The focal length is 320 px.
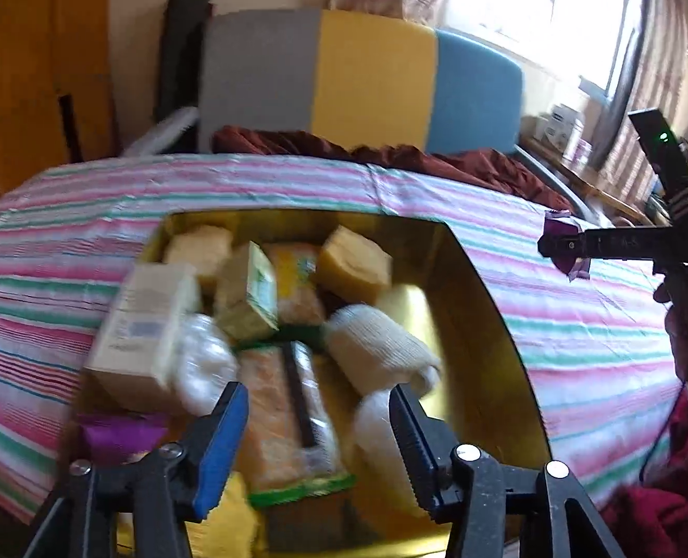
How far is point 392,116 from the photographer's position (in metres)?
0.932

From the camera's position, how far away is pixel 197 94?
2.874 feet

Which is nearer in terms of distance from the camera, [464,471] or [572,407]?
[464,471]

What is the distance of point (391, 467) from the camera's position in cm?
14.1

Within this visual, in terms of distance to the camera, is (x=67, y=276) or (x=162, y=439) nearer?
(x=162, y=439)

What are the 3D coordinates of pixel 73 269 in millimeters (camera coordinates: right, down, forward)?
(-301, -19, 264)

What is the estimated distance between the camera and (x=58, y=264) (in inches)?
10.43

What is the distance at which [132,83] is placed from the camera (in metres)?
0.944

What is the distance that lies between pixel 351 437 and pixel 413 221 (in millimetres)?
207

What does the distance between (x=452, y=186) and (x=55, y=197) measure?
70.6 centimetres

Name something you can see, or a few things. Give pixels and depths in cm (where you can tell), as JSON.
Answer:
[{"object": "dark red blanket", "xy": [450, 159]}, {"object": "striped tablecloth", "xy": [33, 263]}, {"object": "gold tin box", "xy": [491, 315], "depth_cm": 22.5}]

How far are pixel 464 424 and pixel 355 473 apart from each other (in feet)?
0.293

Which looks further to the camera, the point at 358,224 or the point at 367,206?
the point at 367,206

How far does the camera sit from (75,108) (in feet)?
2.286

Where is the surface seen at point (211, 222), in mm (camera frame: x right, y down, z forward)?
(-124, -55, 280)

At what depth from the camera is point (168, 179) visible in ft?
1.390

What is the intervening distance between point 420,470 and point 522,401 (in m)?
0.145

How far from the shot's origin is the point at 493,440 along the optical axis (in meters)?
0.194
